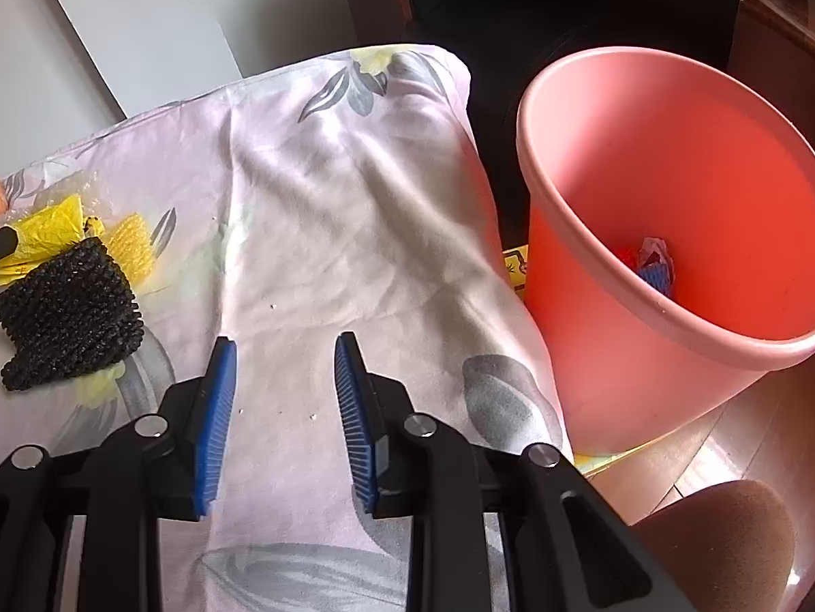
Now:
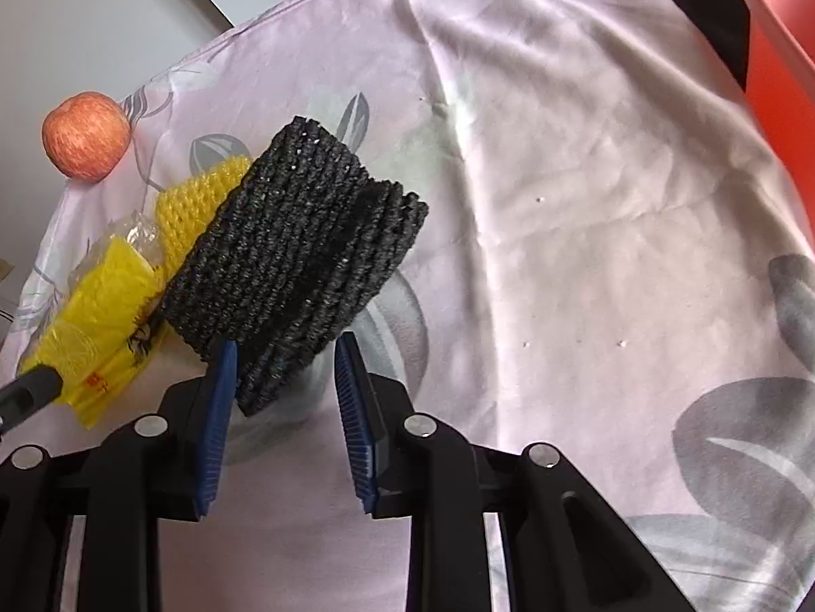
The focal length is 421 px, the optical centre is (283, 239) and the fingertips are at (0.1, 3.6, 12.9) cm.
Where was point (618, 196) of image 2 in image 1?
[336, 306]
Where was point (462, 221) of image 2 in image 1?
[213, 319]
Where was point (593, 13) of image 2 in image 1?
[372, 148]
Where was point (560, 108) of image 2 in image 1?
[313, 233]
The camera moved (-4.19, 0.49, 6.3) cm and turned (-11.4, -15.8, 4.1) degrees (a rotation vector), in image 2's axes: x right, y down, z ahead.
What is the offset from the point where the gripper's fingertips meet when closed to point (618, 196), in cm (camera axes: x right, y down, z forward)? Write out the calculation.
Same point in image 1: (336, 306)
Lens distortion: too large to triangulate
Depth by eye ≈ 11.1 cm
Right of the camera ≈ 11.6 cm
Down from the camera ≈ -1.5 cm
From the fingertips = (right, down, depth) - fingertips = (11.6, -1.5, 11.1) - (0.1, 3.6, 12.9) = (11.5, -5.1, -1.8) cm
Between the fingers? no
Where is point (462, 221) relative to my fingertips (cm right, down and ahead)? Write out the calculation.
Same point in image 1: (213, 319)
Lens distortion: too large to triangulate
Depth by eye ≈ 14.6 cm
Right of the camera ≈ 6.6 cm
Down from the camera ≈ -0.7 cm
From the fingertips = (right, down, depth) - fingertips = (6.6, -0.7, 14.6) - (0.1, 3.6, 12.9) = (6.5, -4.3, 1.7) cm
Between the fingers? no
